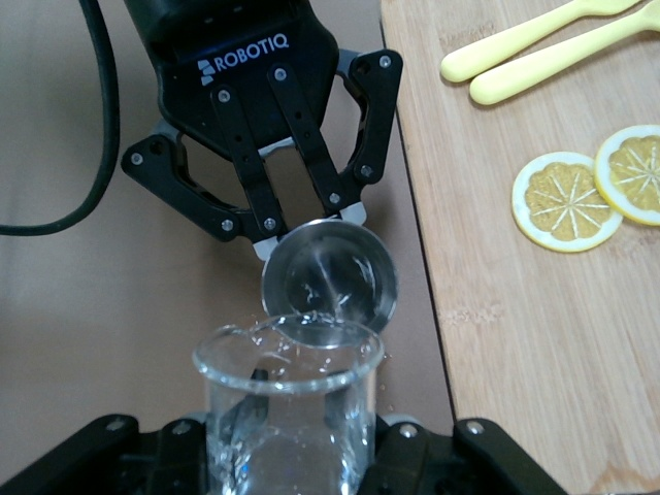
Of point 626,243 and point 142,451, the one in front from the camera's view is point 142,451.
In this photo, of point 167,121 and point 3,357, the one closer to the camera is point 167,121.
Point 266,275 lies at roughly 16.1 cm from the camera.
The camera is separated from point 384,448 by 10.2 cm.
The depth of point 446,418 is 22.8 cm.
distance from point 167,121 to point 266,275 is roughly 7.5 cm
